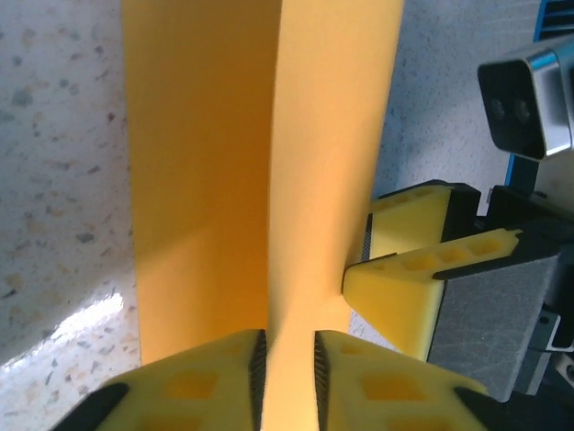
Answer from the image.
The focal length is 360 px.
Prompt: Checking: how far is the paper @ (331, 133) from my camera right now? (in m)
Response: 0.099 m

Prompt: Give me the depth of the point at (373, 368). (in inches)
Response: 2.7 in

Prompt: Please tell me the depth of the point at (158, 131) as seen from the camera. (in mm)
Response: 87 mm

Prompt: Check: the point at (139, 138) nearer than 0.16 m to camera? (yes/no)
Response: yes

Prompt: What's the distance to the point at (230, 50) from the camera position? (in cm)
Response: 7.3 cm

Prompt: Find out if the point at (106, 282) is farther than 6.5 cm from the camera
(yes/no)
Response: yes

